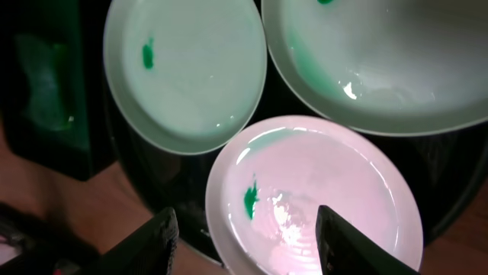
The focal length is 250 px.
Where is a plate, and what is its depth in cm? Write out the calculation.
Location: (297, 164)
Edges: (206, 195), (411, 195)
Apparent span = 411 - 206 = 205 px
Physical span ~ 18.0 cm
Depth = focal length * physical span / apparent span = 250 * 18.0 / 205 = 22.0 cm
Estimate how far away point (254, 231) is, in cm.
25.8
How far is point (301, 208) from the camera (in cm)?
23.3
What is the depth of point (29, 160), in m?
0.35
